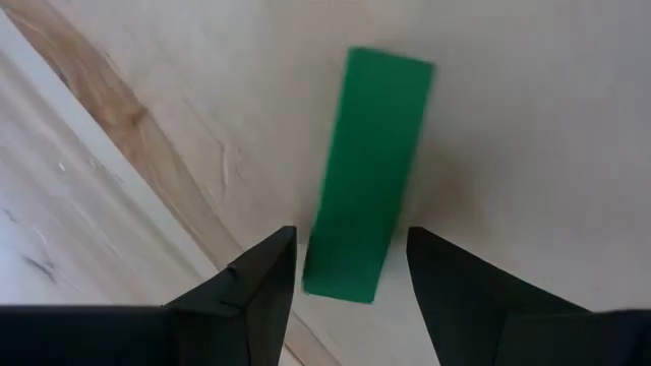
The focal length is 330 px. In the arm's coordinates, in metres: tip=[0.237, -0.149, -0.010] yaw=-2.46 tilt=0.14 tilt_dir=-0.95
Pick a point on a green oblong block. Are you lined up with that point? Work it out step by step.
Green oblong block: pixel (368, 173)
Going straight down, the gripper lands at: (358, 243)
Error right in the picture ≈ 0.002 m
Error up in the picture ≈ 0.024 m
Picture right, in the arm's axes = (cos(yaw), sin(yaw)) = (cos(-2.46), sin(-2.46)) = (-0.777, -0.630)
Picture up, in the arm's axes = (-sin(yaw), cos(yaw)) = (0.630, -0.777)
Move = error right × picture right + error up × picture up = 0.002 × (-0.777, -0.630) + 0.024 × (0.630, -0.777) = (0.014, -0.020) m
Target = tip + move = (0.237, -0.149) + (0.014, -0.020) = (0.251, -0.169) m
Length of the move = √(0.014² + (-0.020)²) = 0.024 m
Lined up (within 0.02 m)? 0.024 ≥ 0.02, so no
